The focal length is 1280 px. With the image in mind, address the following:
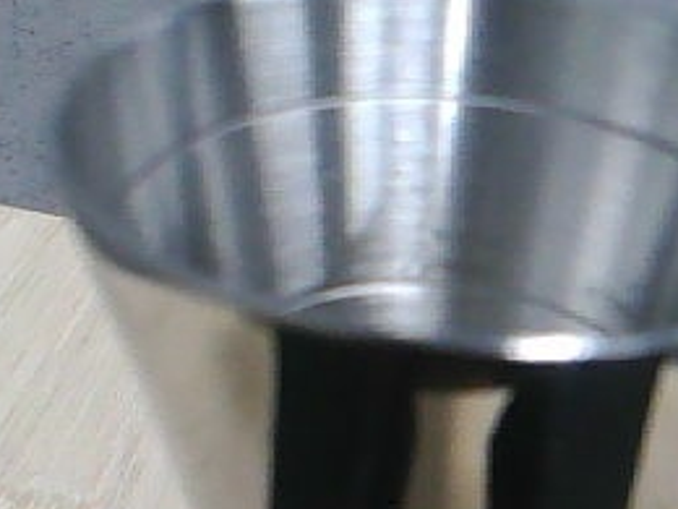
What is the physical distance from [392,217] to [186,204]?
0.021 meters

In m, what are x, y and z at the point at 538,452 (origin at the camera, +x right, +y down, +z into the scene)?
(0.010, 0.010, 0.062)

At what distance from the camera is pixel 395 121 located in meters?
0.112

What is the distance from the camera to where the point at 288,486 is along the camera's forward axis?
0.068 metres

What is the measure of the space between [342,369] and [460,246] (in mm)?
57

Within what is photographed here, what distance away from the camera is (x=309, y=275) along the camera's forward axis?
0.371 feet

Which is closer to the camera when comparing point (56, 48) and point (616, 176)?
point (616, 176)

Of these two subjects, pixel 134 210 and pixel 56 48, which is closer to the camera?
pixel 134 210

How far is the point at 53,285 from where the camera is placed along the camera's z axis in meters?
0.305

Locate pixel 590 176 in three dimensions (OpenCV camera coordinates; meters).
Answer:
(0.022, -0.007, 0.111)

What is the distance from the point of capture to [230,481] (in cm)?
7.2

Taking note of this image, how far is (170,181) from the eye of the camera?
100 millimetres

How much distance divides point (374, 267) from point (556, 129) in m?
0.020

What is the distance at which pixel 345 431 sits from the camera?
0.206 ft

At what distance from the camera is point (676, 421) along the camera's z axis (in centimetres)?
6.4

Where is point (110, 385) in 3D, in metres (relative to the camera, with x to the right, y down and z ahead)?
(-0.048, 0.028, 0.277)

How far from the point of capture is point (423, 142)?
113mm

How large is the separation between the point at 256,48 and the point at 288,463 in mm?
48

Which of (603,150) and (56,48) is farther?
(56,48)

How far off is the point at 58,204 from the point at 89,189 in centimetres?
29.7
